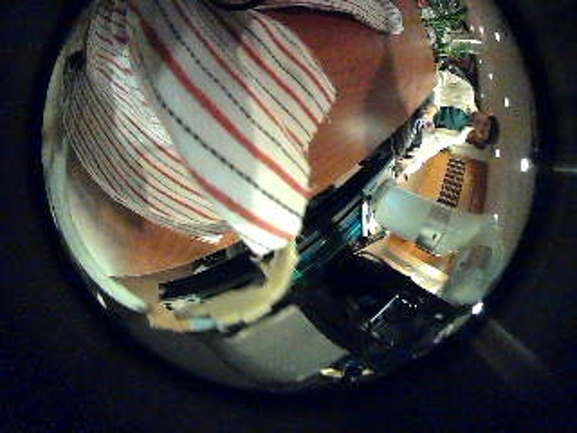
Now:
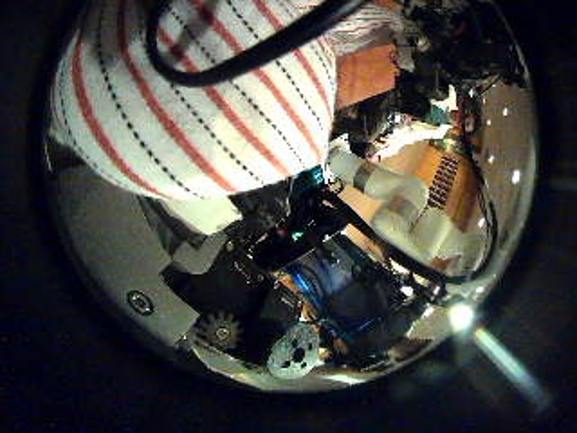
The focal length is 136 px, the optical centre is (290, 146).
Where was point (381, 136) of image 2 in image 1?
[408, 150]
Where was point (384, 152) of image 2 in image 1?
[411, 168]
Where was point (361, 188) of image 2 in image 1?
[428, 249]
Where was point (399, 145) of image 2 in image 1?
[424, 158]
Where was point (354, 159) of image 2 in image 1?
[415, 202]
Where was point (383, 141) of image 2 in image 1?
[410, 156]
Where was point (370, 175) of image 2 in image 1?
[444, 227]
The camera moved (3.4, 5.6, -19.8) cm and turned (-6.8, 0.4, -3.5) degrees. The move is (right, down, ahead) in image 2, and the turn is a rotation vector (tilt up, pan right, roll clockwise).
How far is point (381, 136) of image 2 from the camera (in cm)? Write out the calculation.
Same point in image 1: (408, 150)
Lens distortion: too large to triangulate
Depth by eye ≈ 80.8 cm
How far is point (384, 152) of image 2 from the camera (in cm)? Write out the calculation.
Same point in image 1: (411, 168)
Lens distortion: too large to triangulate
Depth by eye ≈ 85.4 cm
